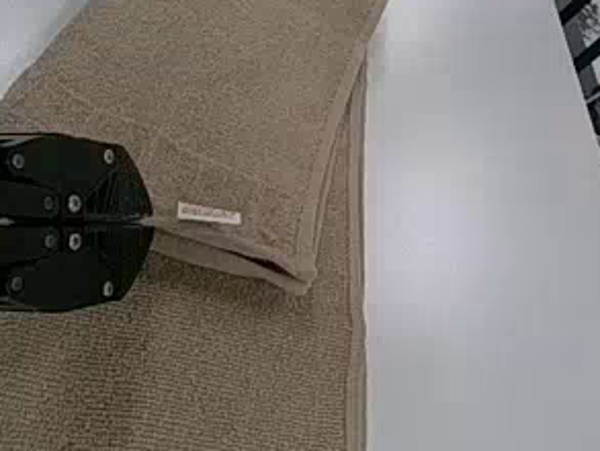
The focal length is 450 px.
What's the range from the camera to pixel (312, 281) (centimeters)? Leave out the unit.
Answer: 23.2
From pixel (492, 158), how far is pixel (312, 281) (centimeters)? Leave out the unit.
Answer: 22.2
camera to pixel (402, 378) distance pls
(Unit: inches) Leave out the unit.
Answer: 9.6
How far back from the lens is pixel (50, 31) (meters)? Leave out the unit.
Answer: 0.249
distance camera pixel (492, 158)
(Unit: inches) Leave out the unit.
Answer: 14.5
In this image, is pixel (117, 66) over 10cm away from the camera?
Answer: yes
